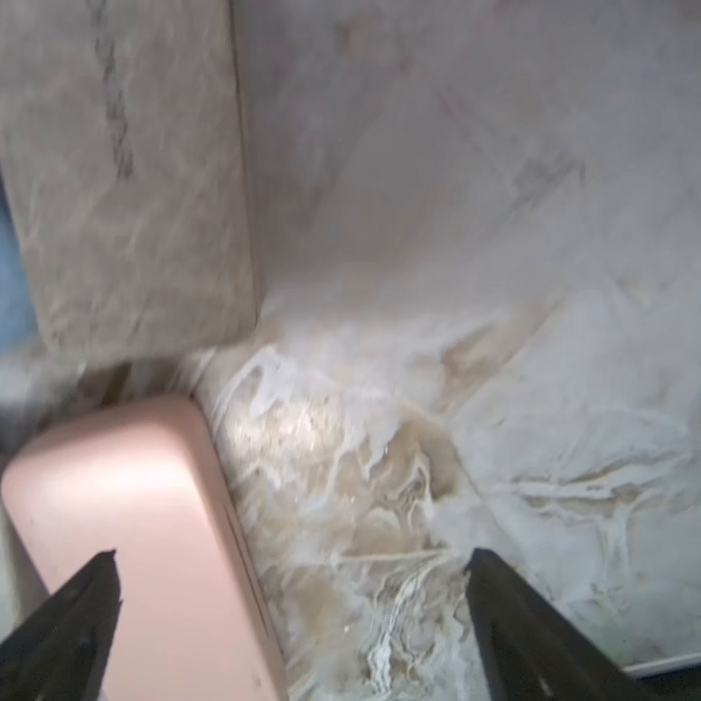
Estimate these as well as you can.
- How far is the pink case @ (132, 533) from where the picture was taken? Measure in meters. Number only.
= 0.140
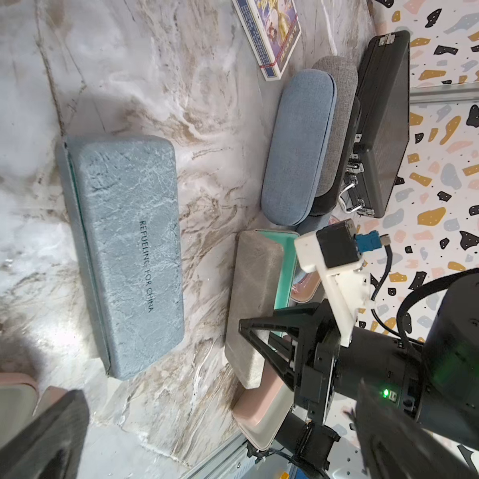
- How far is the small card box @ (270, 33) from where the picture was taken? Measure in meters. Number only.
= 0.249
